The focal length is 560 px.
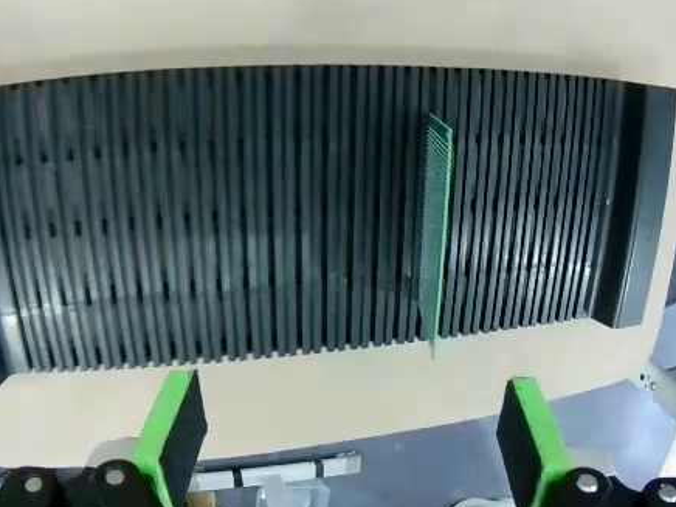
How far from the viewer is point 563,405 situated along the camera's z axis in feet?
5.574

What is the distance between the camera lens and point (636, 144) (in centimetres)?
33.3

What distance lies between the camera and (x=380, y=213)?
0.329m

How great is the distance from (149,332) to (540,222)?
0.261 meters

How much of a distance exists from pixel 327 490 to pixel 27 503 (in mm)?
1619

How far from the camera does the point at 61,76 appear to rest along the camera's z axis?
28.0cm

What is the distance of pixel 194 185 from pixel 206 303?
72 millimetres

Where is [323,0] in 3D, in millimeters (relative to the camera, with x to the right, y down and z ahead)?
(-9, -146, 299)

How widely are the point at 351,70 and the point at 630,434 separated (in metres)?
2.105

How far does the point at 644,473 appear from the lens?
203.1cm

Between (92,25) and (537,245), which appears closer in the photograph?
(92,25)

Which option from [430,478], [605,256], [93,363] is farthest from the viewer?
[430,478]

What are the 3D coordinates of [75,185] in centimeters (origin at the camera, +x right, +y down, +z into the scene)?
(-14.6, -3.7, 28.3)

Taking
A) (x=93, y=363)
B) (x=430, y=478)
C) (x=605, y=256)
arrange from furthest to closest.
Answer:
(x=430, y=478)
(x=605, y=256)
(x=93, y=363)

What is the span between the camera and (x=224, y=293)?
323 millimetres

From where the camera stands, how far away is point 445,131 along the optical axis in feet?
0.840

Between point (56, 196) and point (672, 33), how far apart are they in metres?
0.445

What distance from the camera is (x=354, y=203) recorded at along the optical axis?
32.3 centimetres

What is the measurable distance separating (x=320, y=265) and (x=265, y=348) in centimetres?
6.3

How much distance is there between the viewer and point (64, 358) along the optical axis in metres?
0.317

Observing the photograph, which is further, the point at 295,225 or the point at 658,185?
the point at 658,185

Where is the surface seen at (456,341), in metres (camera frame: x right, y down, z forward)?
(0.086, 0.065, 0.396)
